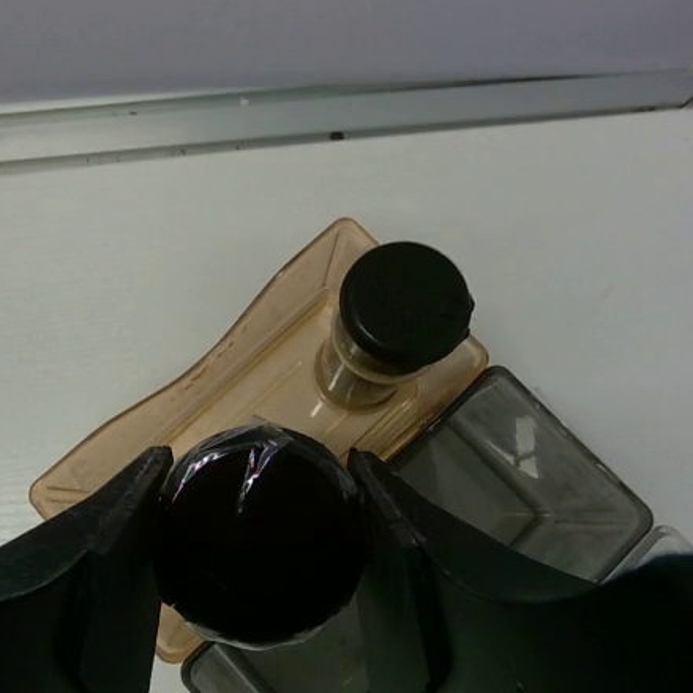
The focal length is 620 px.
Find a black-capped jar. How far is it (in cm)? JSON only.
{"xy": [262, 520], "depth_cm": 11.9}
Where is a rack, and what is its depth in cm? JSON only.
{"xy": [231, 392], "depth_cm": 28.6}
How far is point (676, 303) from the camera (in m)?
0.302
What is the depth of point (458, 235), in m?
0.308
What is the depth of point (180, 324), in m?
0.296
